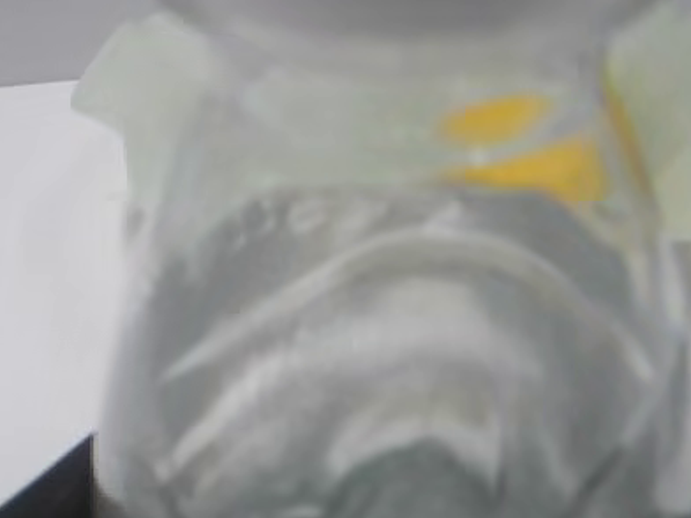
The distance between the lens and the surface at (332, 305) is 25.9 cm.
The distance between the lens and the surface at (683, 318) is 25.7 cm.
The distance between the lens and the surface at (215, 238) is 28.8 cm.
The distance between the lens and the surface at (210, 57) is 34.0 cm.
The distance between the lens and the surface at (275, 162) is 31.6 cm.
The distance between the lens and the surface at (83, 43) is 38.7 cm.
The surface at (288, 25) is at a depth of 37.1 cm.
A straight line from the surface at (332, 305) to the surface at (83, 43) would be 20.3 cm long.
